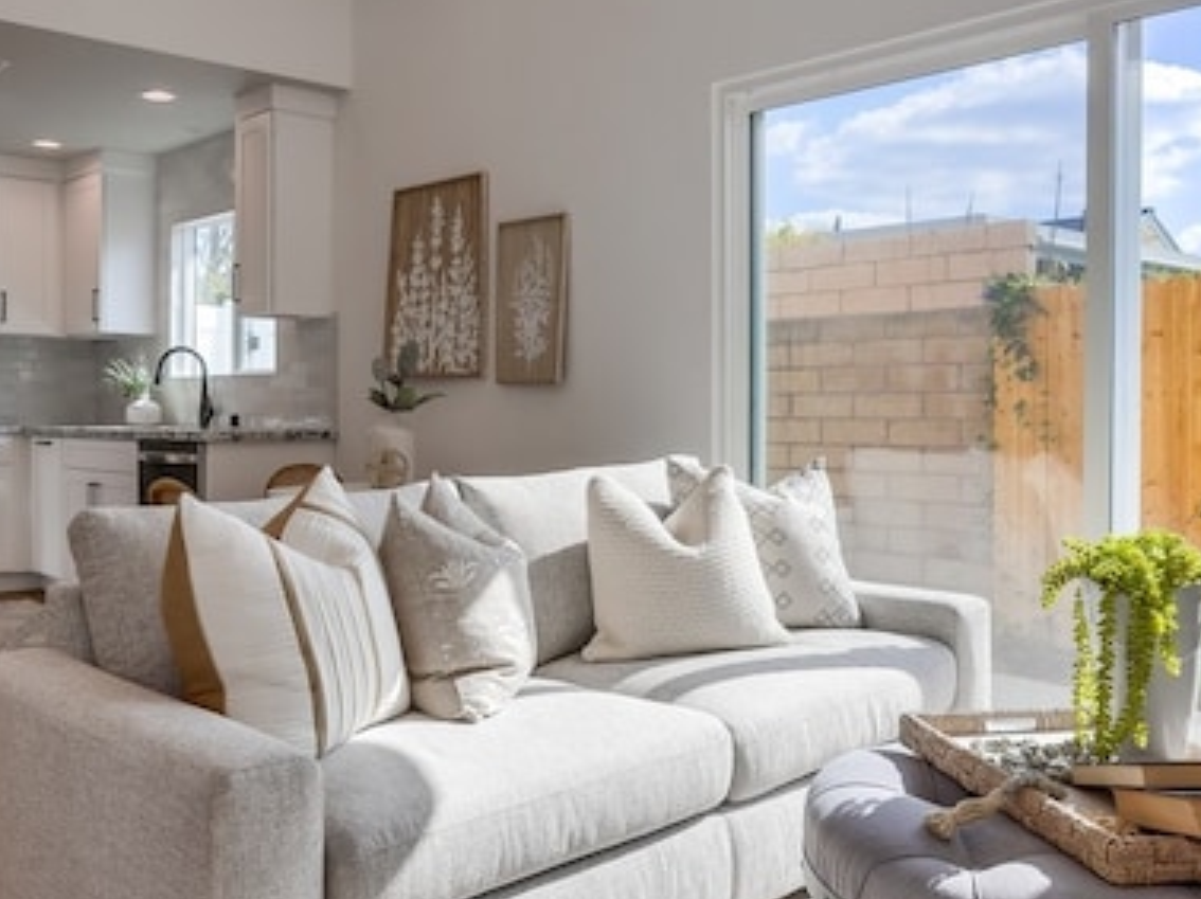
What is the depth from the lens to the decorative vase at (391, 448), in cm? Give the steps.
Edge pixels: (390, 416), (390, 488)
Real span across the line of sight ≈ 29.3 cm
Span in the image = 488 - 416 = 72 px
Focal length ≈ 1210 px
Distance = focal length · real span / span in the image = 1210 · 29.3 / 72 = 492.4 cm
